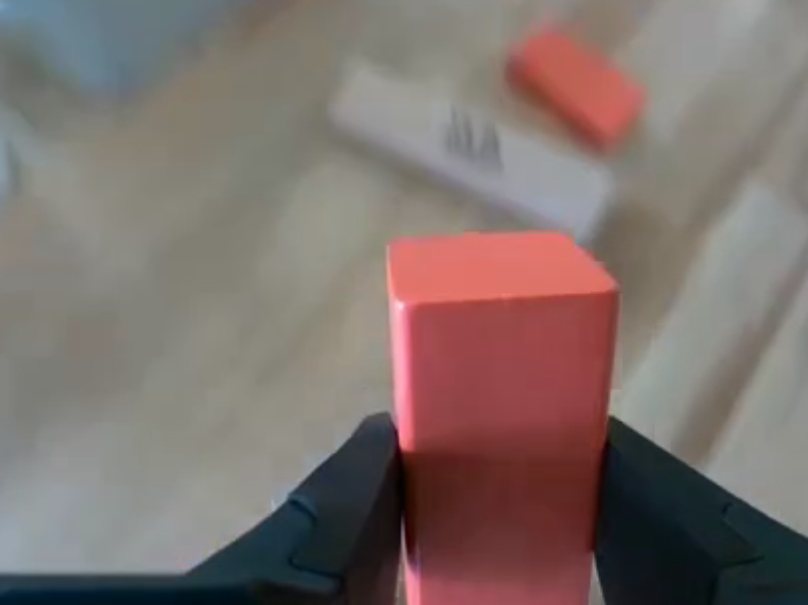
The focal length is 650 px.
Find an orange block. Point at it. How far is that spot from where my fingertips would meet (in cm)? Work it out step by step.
Where the fingertips would meet: pixel (495, 452), depth: about 11.0 cm
Orange block: pixel (557, 70), depth: about 28.5 cm
Ahead = object depth - fingertip depth = 28.5 - 11.0 = 17.5 cm
Right of the fingertips: about 4.4 cm
Down from the fingertips: about -13.8 cm
Distance = sqrt(ahead^2 + right^2 + down^2) = sqrt(17.5^2 + 4.4^2 + (-13.8)^2) = 22.7 cm
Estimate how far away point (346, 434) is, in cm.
23.3
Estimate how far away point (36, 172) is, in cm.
25.1
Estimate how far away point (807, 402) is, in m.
0.261
